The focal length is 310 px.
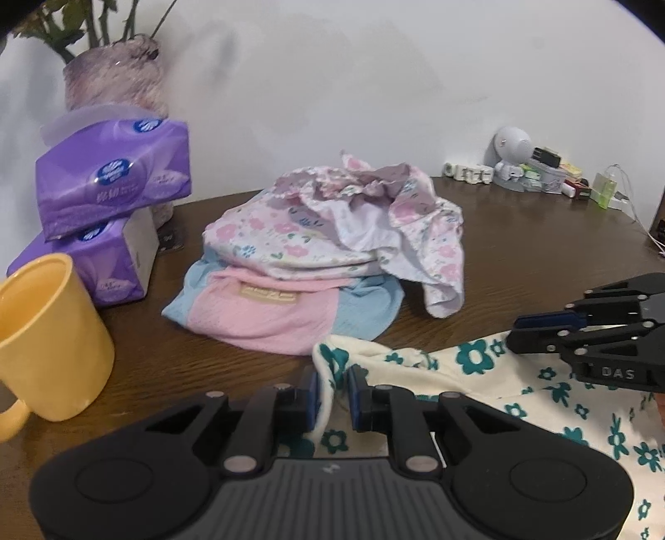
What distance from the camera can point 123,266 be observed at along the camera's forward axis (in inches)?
8.03

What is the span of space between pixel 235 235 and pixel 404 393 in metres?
0.173

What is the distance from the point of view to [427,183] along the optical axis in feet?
0.725

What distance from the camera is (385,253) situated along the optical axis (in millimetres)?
220

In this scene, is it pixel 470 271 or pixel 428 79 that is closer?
pixel 470 271

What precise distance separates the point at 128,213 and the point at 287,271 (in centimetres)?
14.4

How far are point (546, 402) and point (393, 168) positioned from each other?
20.2cm

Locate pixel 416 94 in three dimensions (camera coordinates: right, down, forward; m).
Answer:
(0.145, -0.354, 0.429)

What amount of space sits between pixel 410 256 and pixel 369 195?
0.056 meters

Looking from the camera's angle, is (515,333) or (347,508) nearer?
(347,508)

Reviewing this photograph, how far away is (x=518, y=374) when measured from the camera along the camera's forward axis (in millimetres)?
188

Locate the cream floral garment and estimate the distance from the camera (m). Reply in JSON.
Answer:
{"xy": [520, 399], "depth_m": 0.175}

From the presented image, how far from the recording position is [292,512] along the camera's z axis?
0.046m

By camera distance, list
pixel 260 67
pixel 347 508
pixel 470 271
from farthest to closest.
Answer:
pixel 260 67 > pixel 470 271 > pixel 347 508

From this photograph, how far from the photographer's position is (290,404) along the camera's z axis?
100mm

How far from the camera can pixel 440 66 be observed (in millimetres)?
400

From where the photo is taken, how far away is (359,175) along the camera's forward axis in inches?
8.82

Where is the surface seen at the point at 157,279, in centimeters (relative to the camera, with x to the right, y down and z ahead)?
(-16.4, -2.1, 25.8)
